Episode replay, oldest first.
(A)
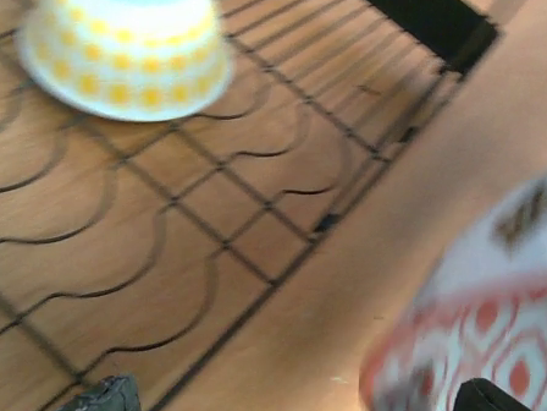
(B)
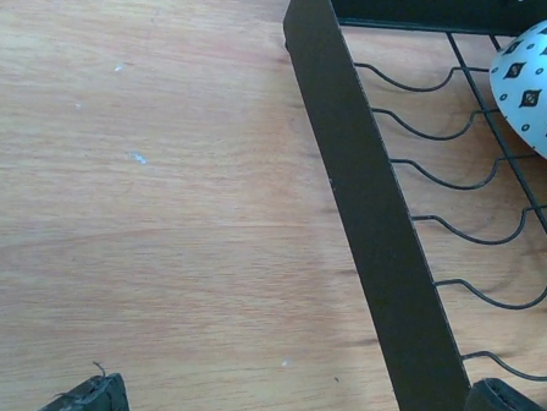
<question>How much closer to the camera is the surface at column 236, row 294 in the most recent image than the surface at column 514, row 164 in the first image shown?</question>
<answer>17.3 centimetres</answer>
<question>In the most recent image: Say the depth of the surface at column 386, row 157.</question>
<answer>19.0 centimetres</answer>
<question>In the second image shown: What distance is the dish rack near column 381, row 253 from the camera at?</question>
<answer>19.7 centimetres</answer>
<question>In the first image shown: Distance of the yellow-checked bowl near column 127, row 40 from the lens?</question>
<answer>24.9 centimetres</answer>
